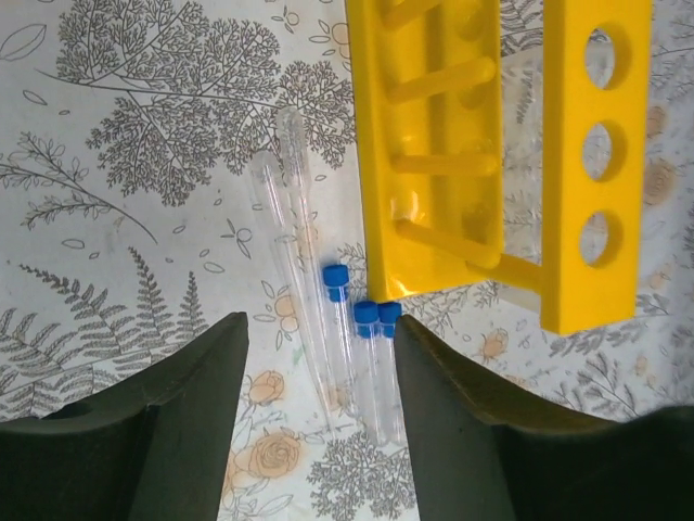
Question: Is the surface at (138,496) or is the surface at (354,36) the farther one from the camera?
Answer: The surface at (354,36).

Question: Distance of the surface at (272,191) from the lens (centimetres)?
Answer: The depth is 22.1 centimetres.

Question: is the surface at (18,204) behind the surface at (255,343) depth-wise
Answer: No

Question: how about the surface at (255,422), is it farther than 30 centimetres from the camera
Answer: No

